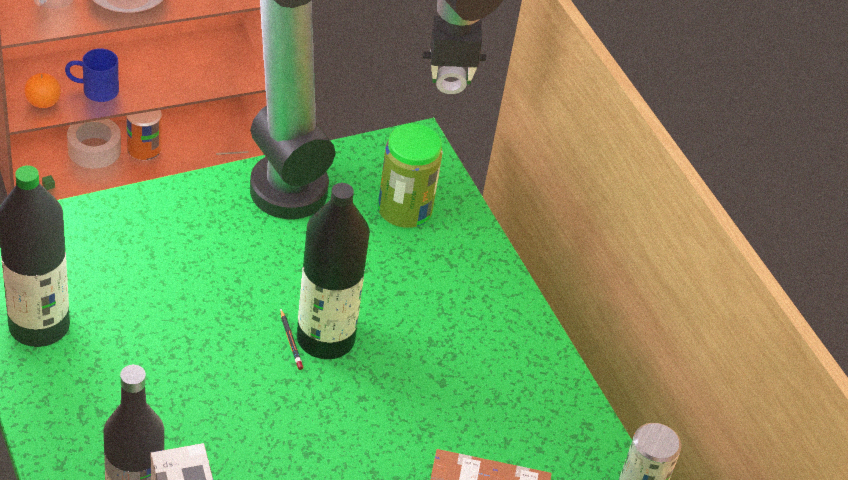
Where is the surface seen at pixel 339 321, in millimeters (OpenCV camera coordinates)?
(-121, 117, 2407)

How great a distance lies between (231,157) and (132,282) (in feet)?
3.851

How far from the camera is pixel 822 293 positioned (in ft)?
11.840

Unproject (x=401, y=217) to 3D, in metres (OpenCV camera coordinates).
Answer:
(-0.035, -0.035, 2.642)

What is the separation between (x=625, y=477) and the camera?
2.325 meters

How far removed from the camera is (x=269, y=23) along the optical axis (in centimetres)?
237.7

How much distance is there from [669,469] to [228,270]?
741 millimetres

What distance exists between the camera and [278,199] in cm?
262.8

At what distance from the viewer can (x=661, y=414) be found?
8.613ft

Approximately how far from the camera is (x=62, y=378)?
2388 millimetres

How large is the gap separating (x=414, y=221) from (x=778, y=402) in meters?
0.663

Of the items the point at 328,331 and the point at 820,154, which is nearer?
the point at 328,331

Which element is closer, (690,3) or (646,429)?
(646,429)

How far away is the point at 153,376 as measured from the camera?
2.409 metres

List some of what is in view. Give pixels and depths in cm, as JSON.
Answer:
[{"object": "jar", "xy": [410, 175], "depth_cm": 257.3}]

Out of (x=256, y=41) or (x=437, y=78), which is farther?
(x=256, y=41)

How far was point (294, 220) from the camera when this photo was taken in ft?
8.691

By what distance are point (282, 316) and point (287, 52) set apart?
1.296 feet
